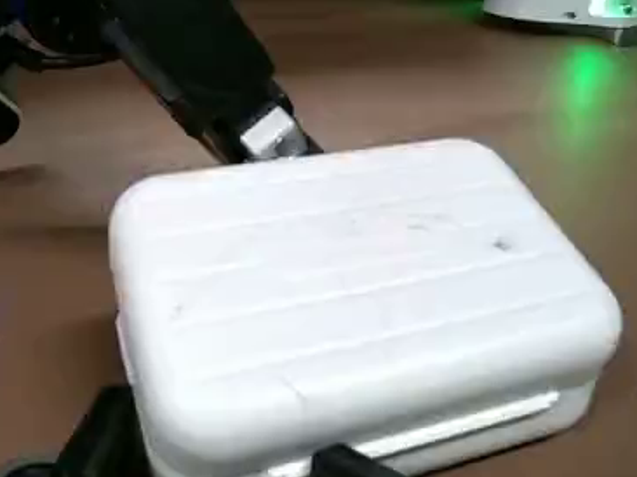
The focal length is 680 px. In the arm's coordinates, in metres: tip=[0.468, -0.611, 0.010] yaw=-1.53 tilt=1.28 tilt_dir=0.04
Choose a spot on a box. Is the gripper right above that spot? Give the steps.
Box: pixel (390, 303)
Going straight down, the gripper lands at: (235, 420)
Offset right in the image ≈ 0.034 m
Offset up in the image ≈ -0.001 m
Image right, in the arm's axes = (cos(yaw), sin(yaw)) = (cos(-1.53), sin(-1.53)) = (0.041, -0.999)
Image up, in the arm's axes = (-sin(yaw), cos(yaw)) = (0.999, 0.041)
Move = offset right × image right + offset up × image up = 0.034 × (0.041, -0.999) + (-0.001) × (0.999, 0.041) = (0.000, -0.034) m
Goal = tip + move = (0.468, -0.611) + (0.000, -0.034) = (0.468, -0.645) m
Distance to move = √(0.000² + (-0.034)²) = 0.034 m
Lined up (within 0.02 m)? 0.034 ≥ 0.02, so no
